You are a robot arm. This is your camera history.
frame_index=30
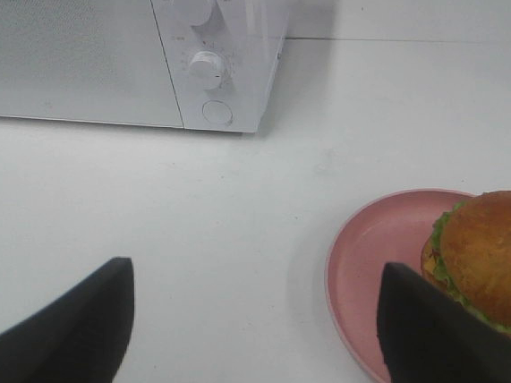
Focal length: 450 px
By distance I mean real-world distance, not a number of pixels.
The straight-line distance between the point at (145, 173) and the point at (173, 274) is 14.3 cm.
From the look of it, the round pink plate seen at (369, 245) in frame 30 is 42.2 cm from the camera.
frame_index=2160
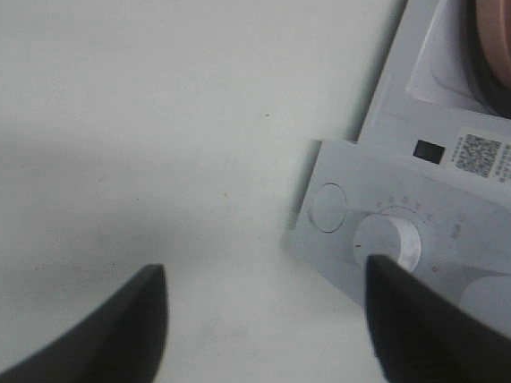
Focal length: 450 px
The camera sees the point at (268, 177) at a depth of 34.2 cm.
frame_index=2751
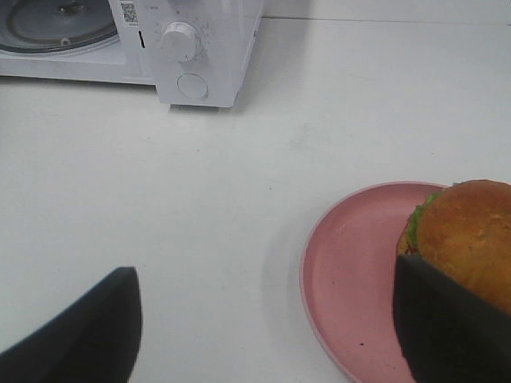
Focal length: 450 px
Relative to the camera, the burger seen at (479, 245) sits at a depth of 29.4 cm.
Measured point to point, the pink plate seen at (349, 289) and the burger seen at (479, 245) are 12.2 cm apart.
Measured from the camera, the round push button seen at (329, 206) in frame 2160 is 31.9 cm away.
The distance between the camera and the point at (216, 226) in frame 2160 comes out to 33.3 cm.
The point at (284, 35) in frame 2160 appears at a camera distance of 30.7 cm.
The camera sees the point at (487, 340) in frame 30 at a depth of 8.4 cm.
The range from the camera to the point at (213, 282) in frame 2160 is 34.9 cm.
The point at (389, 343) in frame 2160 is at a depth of 8.0 cm.
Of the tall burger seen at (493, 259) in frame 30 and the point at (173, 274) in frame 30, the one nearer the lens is the tall burger seen at (493, 259) in frame 30.
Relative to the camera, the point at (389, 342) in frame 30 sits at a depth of 11.4 cm.
